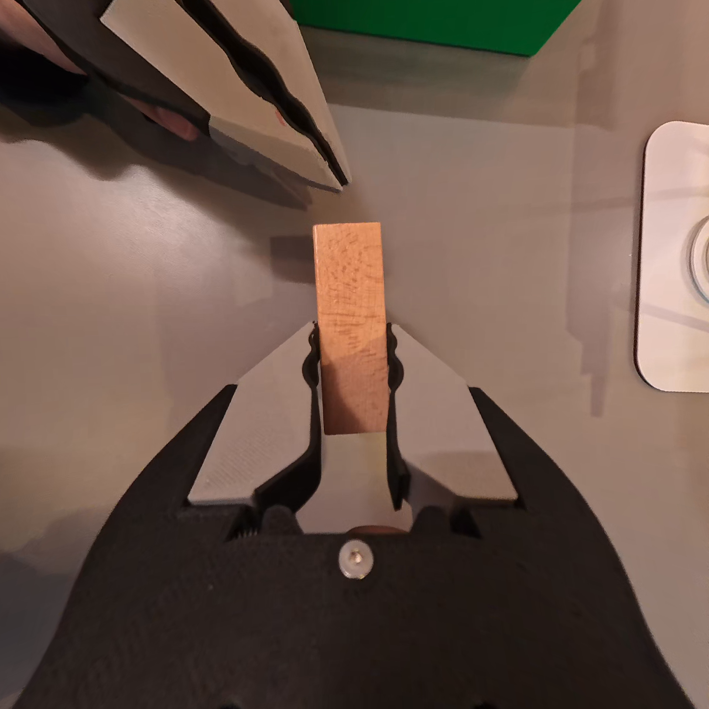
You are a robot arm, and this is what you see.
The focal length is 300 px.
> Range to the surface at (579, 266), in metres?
0.246 metres
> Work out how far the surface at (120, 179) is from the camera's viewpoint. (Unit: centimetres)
20.7 centimetres
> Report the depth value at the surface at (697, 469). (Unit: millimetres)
259 millimetres
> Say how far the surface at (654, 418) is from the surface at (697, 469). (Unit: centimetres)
6.2 centimetres
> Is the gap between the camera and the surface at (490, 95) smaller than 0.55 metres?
yes
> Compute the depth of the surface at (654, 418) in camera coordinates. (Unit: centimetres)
25.4 centimetres
